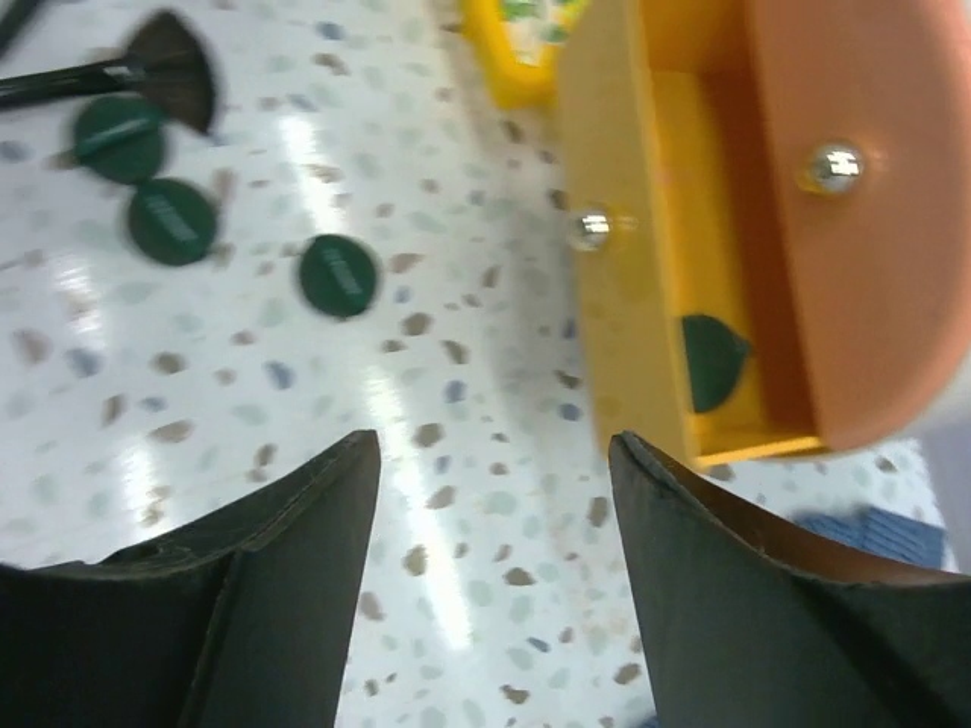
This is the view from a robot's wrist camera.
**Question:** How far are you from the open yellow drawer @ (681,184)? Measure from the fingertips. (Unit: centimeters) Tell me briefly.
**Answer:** approx 24.4 cm

